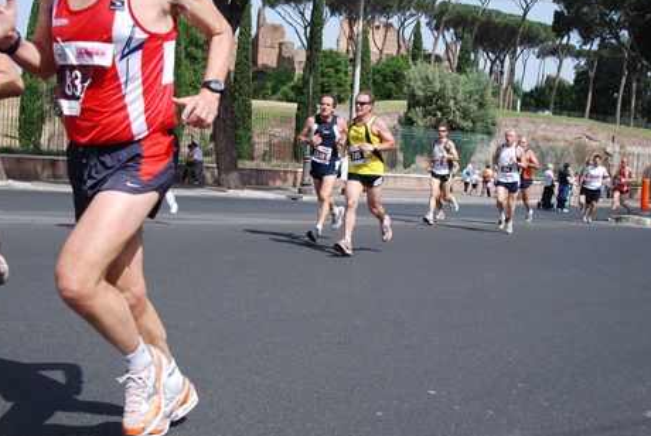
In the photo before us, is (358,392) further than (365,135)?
No

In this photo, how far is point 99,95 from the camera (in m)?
2.72

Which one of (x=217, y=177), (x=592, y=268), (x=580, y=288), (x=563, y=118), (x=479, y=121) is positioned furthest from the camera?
(x=563, y=118)

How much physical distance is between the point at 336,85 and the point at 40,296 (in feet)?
197

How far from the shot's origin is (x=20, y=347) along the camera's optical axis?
3953 millimetres

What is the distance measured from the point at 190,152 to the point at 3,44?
22.9 metres

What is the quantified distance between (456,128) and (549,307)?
39.2m

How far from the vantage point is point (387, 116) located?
155ft

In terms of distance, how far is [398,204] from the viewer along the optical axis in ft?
72.5

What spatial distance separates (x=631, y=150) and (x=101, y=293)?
55.5 metres

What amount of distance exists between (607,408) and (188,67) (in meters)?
45.3

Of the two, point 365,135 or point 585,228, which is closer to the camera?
point 365,135

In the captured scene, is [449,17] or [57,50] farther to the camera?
[449,17]

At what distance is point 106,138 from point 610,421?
249 centimetres

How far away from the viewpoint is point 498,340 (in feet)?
16.1

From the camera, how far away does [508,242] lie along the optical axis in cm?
1116

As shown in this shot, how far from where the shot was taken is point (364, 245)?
9.59 meters

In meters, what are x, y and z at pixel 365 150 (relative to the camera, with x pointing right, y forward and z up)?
(0.47, 9.05, 0.79)

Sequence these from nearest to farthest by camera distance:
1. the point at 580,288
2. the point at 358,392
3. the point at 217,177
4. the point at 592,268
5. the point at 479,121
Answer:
the point at 358,392 → the point at 580,288 → the point at 592,268 → the point at 217,177 → the point at 479,121

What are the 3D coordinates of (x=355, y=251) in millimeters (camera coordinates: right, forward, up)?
(354, 8985, -387)

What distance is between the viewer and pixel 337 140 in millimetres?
9303

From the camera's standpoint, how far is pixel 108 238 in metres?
2.58

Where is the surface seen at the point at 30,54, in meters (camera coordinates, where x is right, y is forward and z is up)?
(-1.10, 2.82, 0.61)
